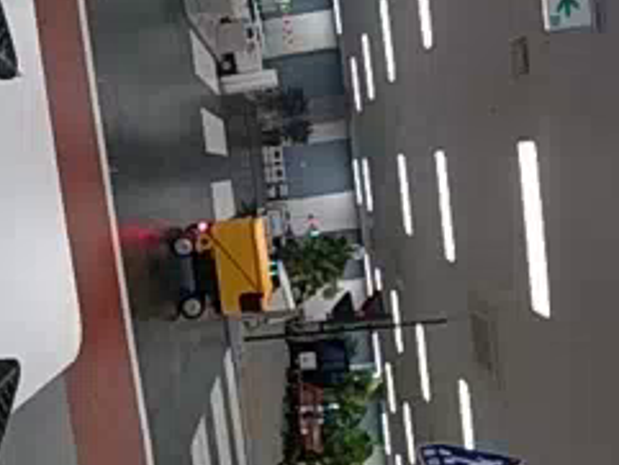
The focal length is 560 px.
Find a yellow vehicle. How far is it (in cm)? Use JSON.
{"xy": [222, 247], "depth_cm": 444.3}
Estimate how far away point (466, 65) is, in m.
5.200
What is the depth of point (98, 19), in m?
3.536
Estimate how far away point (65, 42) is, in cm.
295.1
